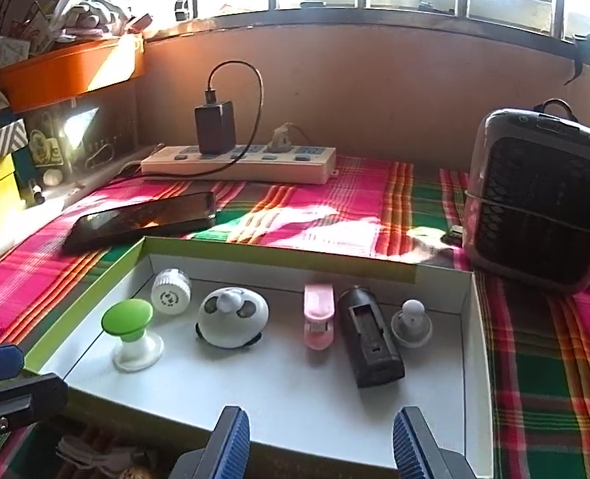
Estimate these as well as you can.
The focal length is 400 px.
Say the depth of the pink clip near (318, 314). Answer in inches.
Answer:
The camera is 9 in from the pink clip near (318, 314).
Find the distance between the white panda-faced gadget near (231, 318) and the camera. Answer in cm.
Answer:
The depth is 24 cm.
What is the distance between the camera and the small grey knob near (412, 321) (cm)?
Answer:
Roughly 22 cm.
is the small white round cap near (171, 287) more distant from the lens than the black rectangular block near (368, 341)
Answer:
Yes
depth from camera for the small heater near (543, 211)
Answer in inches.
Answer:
Somewhere near 10 in.
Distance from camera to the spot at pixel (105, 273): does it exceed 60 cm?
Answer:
No
